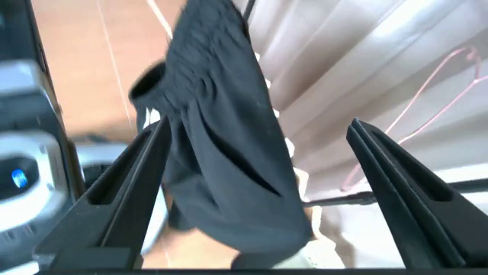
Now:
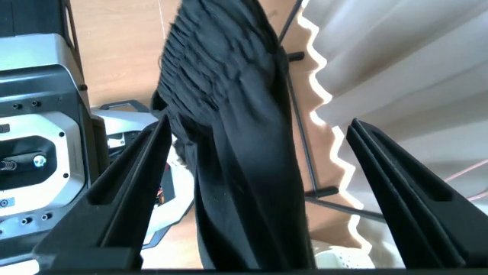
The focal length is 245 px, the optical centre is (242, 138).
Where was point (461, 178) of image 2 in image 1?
hidden
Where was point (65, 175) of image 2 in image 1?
[50, 186]
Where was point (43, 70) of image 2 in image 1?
[21, 92]
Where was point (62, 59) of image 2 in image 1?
[38, 82]
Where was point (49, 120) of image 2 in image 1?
[30, 136]
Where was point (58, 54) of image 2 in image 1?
[34, 77]
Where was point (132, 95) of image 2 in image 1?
[85, 129]
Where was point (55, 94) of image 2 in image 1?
[33, 113]
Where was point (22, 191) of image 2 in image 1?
[6, 206]
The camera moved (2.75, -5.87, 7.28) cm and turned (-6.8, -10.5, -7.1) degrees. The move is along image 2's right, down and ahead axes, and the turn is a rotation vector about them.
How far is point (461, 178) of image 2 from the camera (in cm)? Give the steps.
Match in image 1: hidden, so can't triangulate
Depth ≈ 70.3 cm
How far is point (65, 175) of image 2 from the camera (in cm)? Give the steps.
Match in image 1: (50, 186)
Lens distortion: too large to triangulate
Depth ≈ 34.5 cm
